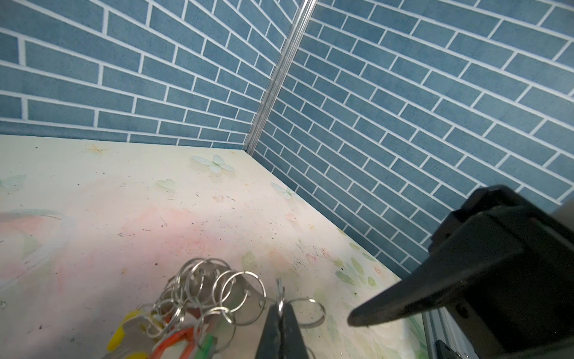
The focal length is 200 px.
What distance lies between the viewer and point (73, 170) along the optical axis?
0.317 metres

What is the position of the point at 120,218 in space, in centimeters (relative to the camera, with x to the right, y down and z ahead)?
(-22.9, 3.0, 29.0)

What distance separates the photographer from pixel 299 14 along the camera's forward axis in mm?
638

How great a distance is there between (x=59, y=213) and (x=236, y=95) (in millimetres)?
522

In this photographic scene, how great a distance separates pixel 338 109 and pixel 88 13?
587 millimetres

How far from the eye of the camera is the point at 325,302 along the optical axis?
35.1 cm

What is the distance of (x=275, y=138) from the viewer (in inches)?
30.48

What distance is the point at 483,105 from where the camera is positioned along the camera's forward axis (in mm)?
471

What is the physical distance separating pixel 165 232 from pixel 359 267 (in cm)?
43.6

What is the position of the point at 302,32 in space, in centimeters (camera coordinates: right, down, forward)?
(7.8, -50.0, 65.9)

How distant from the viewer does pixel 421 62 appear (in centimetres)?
51.7

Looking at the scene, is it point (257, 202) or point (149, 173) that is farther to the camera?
point (257, 202)

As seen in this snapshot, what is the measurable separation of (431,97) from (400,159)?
0.158 meters

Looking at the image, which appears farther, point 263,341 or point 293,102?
point 293,102

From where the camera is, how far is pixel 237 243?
364 mm

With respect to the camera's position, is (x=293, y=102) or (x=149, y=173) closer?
(x=149, y=173)

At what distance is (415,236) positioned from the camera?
1.914ft
